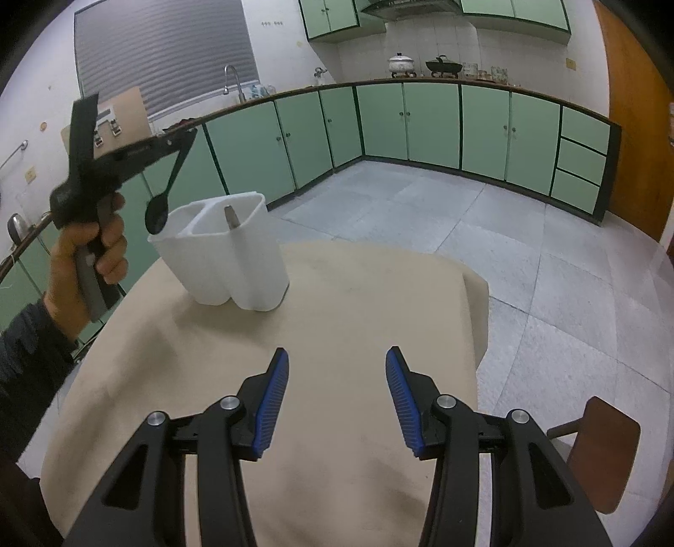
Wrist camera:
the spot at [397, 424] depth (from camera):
7.3 in
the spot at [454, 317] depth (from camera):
9.9 in
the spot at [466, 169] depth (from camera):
65.1 in
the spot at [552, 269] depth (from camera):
35.6 in
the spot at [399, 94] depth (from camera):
61.9 in
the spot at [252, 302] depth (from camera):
11.2 in
